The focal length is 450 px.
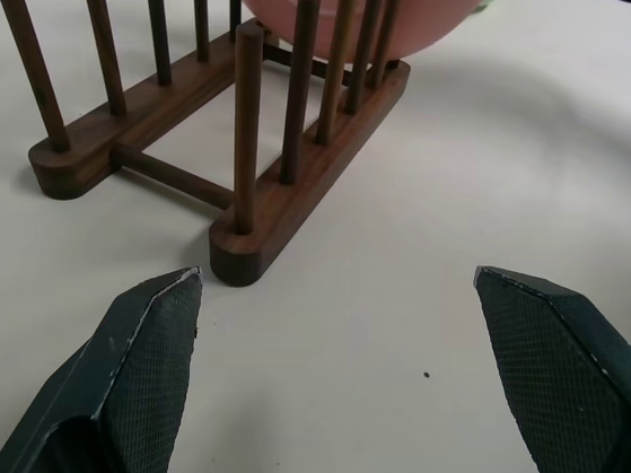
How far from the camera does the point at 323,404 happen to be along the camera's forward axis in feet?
0.481

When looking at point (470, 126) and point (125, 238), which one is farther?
point (470, 126)

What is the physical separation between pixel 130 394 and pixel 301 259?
0.435 feet

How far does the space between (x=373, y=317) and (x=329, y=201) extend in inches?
2.75

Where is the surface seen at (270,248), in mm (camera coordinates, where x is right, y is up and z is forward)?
(-18, -5, 179)

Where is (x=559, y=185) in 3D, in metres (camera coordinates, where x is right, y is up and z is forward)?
(0.139, 0.029, 0.258)

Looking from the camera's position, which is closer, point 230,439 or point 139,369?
point 139,369

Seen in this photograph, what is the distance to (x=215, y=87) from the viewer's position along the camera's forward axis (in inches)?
10.76

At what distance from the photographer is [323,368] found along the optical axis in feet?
0.513

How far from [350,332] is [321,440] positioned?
0.043m

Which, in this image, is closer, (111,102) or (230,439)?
(230,439)

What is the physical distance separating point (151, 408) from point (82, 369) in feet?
0.047

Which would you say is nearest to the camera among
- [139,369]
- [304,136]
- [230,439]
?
[139,369]

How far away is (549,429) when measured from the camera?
0.076 meters

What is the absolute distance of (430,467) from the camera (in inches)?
5.32

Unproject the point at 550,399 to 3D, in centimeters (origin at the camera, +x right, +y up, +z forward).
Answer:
(4.0, -2.7, 7.6)

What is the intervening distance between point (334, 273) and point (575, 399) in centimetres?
12.6

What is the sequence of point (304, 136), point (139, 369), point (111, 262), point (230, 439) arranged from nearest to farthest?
point (139, 369)
point (230, 439)
point (111, 262)
point (304, 136)

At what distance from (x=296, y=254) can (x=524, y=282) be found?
0.386 ft

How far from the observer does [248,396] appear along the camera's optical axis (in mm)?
144

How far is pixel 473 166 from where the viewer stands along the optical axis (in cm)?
26.0

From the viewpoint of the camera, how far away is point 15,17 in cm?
15.6

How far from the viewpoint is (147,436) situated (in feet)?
0.221
